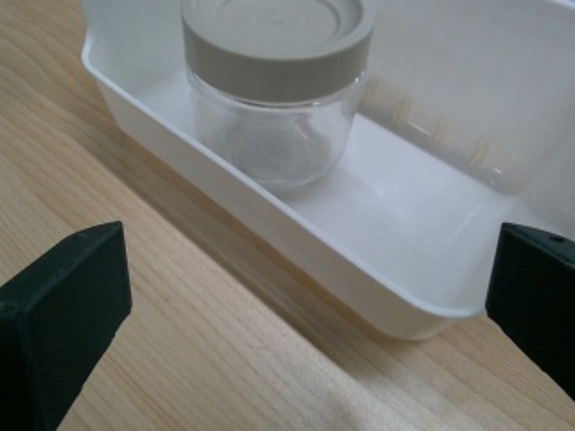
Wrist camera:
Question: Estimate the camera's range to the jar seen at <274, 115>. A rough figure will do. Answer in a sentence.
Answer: I'd say 16 cm.

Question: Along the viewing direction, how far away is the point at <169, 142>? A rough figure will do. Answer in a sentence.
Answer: It's about 18 cm away.

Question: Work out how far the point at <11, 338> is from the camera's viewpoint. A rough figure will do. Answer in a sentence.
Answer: The depth is 6 cm.

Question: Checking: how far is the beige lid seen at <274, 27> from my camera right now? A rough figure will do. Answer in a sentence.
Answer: I'd say 16 cm.

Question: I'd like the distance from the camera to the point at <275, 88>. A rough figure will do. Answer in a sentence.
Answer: I'd say 14 cm.

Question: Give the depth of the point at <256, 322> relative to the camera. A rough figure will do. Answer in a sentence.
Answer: It's 17 cm away.

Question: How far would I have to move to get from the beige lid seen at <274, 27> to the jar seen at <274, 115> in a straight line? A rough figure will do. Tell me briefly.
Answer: Straight line: 4 cm.

